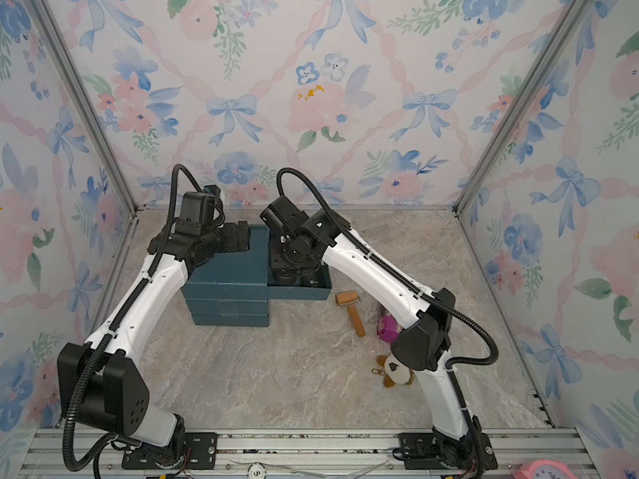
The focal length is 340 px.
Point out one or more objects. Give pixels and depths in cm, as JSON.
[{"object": "teal drawer cabinet", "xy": [230, 288], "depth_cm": 77.4}, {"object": "purple snack bag", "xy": [388, 329], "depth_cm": 88.2}, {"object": "brown plush dog toy", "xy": [394, 372], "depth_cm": 84.4}]
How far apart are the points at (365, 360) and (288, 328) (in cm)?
21.8
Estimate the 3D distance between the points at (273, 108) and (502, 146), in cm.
69.5
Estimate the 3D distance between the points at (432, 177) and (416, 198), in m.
0.100
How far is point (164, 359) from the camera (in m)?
0.892
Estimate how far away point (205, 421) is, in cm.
80.3
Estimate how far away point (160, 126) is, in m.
1.026
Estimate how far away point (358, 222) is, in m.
1.198
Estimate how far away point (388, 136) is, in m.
1.063
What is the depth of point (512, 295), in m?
1.007
